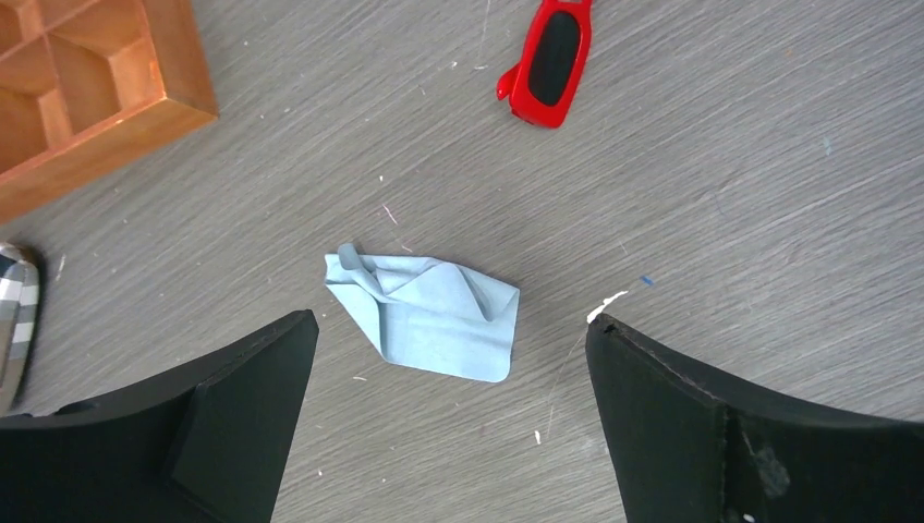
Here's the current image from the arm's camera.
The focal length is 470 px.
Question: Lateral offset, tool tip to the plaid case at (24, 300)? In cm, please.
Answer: 35.7 centimetres left.

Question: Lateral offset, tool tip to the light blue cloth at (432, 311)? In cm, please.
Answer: 1.2 centimetres left.

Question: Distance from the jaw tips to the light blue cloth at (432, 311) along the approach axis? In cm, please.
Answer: Roughly 9.0 centimetres.

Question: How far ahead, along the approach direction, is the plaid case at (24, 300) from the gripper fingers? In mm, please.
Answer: Roughly 148 millimetres.

